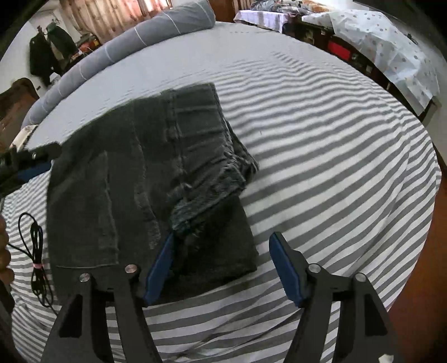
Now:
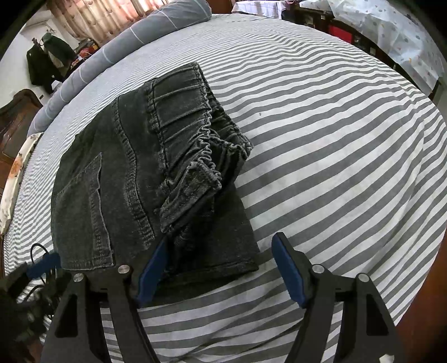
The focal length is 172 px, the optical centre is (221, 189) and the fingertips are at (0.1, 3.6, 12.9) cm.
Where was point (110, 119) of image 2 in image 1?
[121, 121]
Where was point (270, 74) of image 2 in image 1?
[271, 93]
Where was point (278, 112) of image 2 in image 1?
[277, 132]
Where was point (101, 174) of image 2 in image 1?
[109, 175]
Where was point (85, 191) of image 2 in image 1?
[91, 190]
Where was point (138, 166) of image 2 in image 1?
[147, 170]
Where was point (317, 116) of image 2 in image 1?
[312, 137]
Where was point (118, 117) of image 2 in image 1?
[130, 120]
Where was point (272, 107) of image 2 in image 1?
[272, 126]
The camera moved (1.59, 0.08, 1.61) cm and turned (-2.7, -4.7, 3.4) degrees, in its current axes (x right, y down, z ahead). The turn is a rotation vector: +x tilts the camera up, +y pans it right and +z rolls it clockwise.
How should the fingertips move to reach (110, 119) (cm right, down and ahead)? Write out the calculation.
In image 1: (121, 121)
Lens distortion: too large to triangulate
Depth by eye ≈ 13.9 cm
Right of the camera ≈ -11.4 cm
Down from the camera ≈ -7.1 cm
From the fingertips = (right, down, depth) − fingertips = (-11.4, -7.1, 13.9) − (0.1, 3.6, 12.9) = (-11.5, -10.7, 1.0) cm
Between the fingers? no
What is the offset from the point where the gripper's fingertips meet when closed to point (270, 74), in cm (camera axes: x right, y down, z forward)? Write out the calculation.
In image 1: (271, 93)
Lens distortion: too large to triangulate
Depth by eye ≈ 18.4 cm
Right of the camera ≈ 6.6 cm
Down from the camera ≈ -15.4 cm
From the fingertips = (right, down, depth) − fingertips = (6.6, -15.4, 18.4) − (0.1, 3.6, 12.9) = (6.5, -19.0, 5.5) cm
Between the fingers? no
